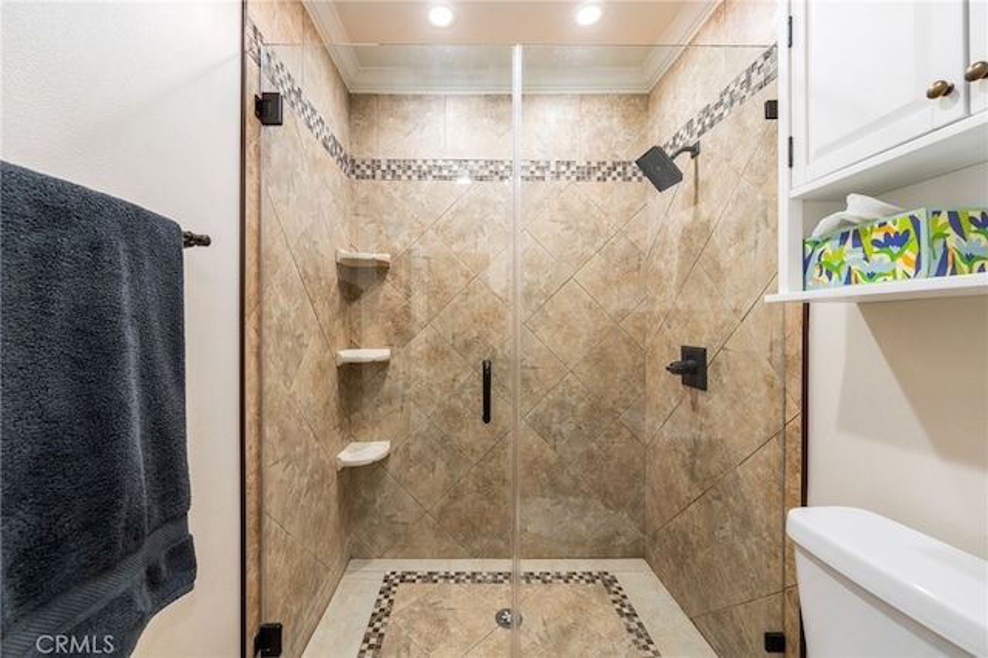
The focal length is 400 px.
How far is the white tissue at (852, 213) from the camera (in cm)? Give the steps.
Endpoints: (810, 236), (901, 208)
Real size ≈ 18.0 cm
Size in pixels = √((901 - 810)² + (236 - 208)²) = 95 px
Distance = focal length × real size / size in pixels = 400 × 18.0 / 95 = 75.8 cm
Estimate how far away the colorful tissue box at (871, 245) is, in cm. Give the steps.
Endpoints: (802, 261), (925, 247)
Real size ≈ 23.5 cm
Size in pixels = √((925 - 802)² + (261 - 247)²) = 124 px
Distance = focal length × real size / size in pixels = 400 × 23.5 / 124 = 75.8 cm
